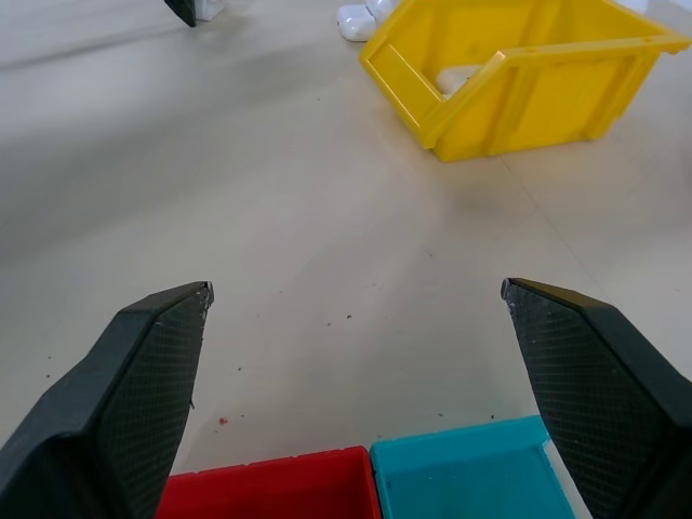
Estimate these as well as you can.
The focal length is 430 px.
Q: Checking: how far is the spot at pixel <136, 487> from the spot at pixel <463, 23> (cm)?
A: It comes to 36 centimeters.
Q: Estimate depth: the spot at pixel <415, 147>. In cm, please.
A: I'd estimate 30 centimeters.
Q: The spot at pixel <136, 487> and the spot at pixel <614, 112>: how much farther off is the second one (cm)?
A: By about 23 centimeters.
Q: The spot at pixel <340, 338>: how much farther than the spot at pixel <659, 362> (cm)?
A: Approximately 13 centimeters.
Q: Which has the larger distance to the camera, the spot at pixel <273, 478> or the spot at pixel <463, 23>?
A: The more distant is the spot at pixel <463, 23>.
